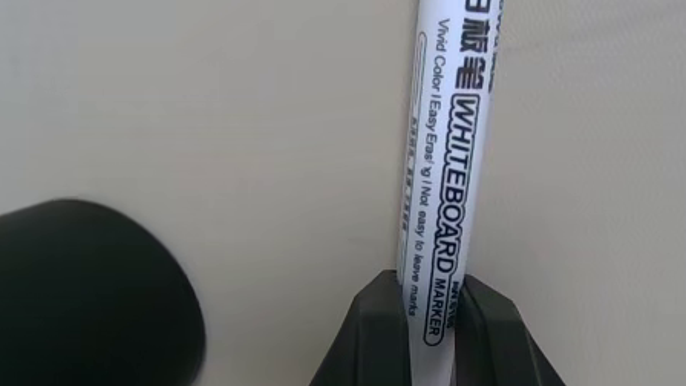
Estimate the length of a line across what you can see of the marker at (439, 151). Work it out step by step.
Actual size ≈ 1.4 cm
Edges: (407, 148), (482, 156)
Size in pixels = sqrt((482 - 407)^2 + (156 - 148)^2) = 75 px
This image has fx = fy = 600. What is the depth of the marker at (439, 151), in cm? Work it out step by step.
Depth = focal length * actual size / size in pixels = 600 * 1.4 / 75 = 11.2 cm
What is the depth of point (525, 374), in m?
0.09
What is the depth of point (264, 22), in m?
0.12
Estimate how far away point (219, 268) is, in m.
0.15
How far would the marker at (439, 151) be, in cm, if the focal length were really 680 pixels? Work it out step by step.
Depth = focal length * actual size / size in pixels = 680 * 1.4 / 75 = 12.7 cm
